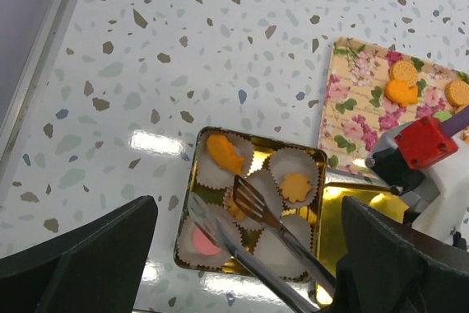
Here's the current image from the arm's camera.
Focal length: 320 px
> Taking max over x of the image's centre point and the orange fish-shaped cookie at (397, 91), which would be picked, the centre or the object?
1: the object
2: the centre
1
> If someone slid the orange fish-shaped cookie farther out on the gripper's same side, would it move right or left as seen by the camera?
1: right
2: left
1
